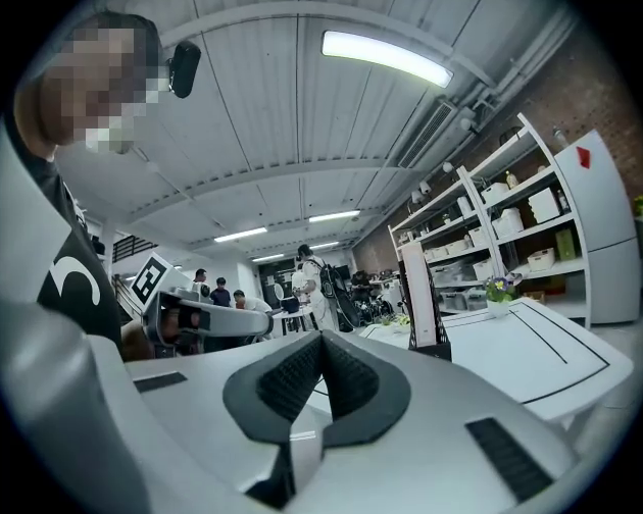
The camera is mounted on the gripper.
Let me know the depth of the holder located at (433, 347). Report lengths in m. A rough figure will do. ~0.24 meters
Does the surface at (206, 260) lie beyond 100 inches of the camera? yep
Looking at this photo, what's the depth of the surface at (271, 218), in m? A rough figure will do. ~3.86 meters
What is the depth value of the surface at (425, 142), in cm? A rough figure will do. ~172 centimeters
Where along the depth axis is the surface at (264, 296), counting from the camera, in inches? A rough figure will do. ~219 inches
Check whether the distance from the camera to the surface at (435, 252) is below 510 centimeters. yep
